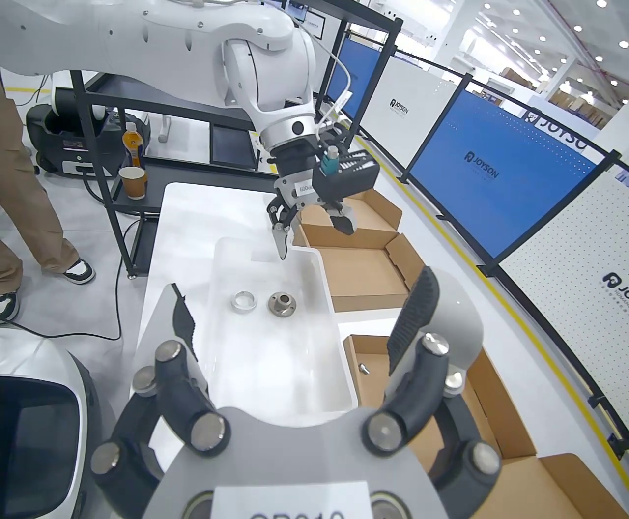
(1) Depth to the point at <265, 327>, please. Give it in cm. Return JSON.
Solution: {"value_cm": 42.4}
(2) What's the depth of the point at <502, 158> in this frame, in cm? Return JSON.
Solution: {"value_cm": 175.1}
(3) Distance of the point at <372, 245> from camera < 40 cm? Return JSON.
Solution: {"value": false}
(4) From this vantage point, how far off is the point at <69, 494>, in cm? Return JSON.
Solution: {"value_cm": 39.5}
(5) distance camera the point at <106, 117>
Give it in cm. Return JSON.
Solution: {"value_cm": 118.1}
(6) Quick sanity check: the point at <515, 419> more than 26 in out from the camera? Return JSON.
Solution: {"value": false}
